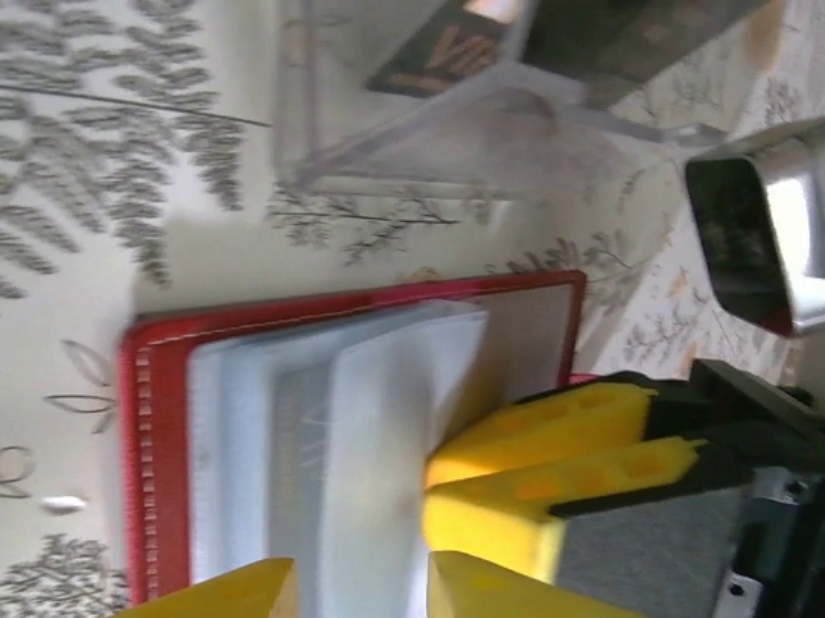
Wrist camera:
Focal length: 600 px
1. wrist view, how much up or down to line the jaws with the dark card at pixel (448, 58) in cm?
7.5 cm up
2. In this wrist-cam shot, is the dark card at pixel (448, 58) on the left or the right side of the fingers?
right
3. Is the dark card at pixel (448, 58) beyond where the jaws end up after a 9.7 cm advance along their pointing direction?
no
